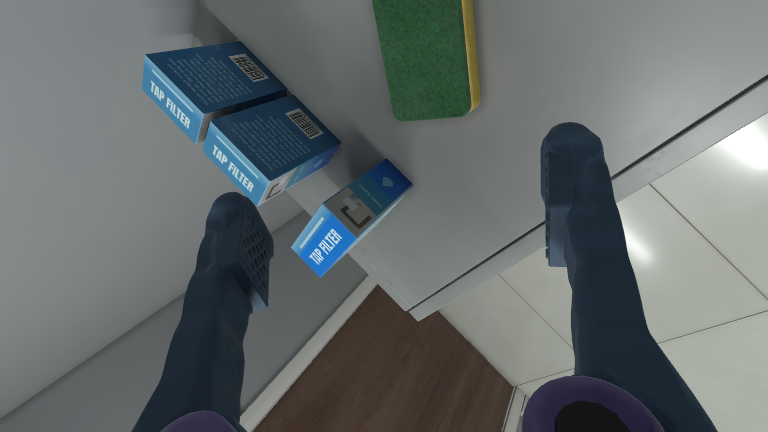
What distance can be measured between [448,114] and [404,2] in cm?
8.3

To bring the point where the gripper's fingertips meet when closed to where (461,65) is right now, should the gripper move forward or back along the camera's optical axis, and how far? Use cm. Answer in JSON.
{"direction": "forward", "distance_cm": 12.2}

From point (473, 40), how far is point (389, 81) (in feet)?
0.22

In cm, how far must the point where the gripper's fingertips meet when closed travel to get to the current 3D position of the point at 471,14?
19.3

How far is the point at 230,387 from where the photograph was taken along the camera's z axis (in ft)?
0.28

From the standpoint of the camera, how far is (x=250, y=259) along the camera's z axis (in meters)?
0.12

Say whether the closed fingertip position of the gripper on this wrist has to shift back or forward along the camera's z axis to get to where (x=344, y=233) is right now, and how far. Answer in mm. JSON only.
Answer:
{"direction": "forward", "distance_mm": 155}

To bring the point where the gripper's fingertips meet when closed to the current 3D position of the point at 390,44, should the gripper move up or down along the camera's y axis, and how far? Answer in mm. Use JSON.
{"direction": "up", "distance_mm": 119}

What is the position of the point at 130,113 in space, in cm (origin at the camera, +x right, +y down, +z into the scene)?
(-30.2, -12.2, 44.1)

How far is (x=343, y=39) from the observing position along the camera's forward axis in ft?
1.08

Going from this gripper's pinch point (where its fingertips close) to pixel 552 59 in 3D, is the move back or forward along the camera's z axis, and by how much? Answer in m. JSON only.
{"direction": "forward", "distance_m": 0.121}

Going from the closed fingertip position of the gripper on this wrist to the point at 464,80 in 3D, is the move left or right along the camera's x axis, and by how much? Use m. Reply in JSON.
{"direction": "right", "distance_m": 0.053}

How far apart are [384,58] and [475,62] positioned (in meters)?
0.07

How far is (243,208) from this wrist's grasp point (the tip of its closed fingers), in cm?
5.3

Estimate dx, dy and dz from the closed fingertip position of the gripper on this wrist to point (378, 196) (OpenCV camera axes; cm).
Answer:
(-0.8, -0.9, 19.1)

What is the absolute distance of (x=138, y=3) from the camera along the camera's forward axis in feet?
1.13

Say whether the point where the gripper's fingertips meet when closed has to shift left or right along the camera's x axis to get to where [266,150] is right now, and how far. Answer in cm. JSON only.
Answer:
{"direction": "left", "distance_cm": 10.6}

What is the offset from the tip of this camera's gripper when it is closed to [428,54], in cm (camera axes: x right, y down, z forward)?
(2.9, -10.7, 13.0)

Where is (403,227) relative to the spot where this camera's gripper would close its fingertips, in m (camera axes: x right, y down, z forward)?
(0.017, 0.021, 0.261)

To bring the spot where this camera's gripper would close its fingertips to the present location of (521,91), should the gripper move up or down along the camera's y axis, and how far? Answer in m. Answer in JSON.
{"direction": "up", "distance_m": 0.084}
